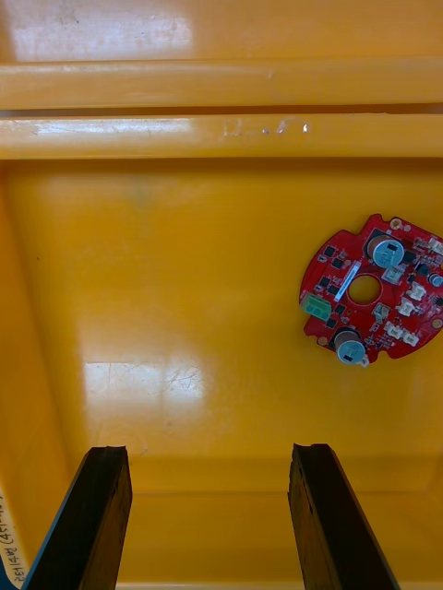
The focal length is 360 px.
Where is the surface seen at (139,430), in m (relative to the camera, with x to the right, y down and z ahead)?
(-0.056, 0.111, 0.277)

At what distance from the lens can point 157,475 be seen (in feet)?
0.970

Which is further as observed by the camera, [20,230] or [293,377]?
[293,377]

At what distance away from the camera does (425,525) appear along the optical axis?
0.282m

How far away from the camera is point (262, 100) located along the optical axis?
13.0cm

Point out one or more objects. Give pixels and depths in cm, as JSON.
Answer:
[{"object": "spare board", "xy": [375, 289], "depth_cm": 22.3}]

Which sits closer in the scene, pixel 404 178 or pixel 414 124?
pixel 414 124

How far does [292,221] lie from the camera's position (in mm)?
213

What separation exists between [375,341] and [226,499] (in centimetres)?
18.2

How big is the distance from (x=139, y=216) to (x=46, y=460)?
19.5 cm

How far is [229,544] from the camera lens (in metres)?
0.271

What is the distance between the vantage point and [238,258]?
0.222 metres

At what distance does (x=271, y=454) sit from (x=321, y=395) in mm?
67

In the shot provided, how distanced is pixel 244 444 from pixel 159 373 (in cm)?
9.1

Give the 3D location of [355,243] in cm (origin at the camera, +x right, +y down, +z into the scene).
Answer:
(8.4, -2.5, 21.3)

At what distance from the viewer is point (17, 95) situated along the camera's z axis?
131 millimetres

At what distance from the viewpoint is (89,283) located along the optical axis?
23.0 cm

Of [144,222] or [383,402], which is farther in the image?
[383,402]
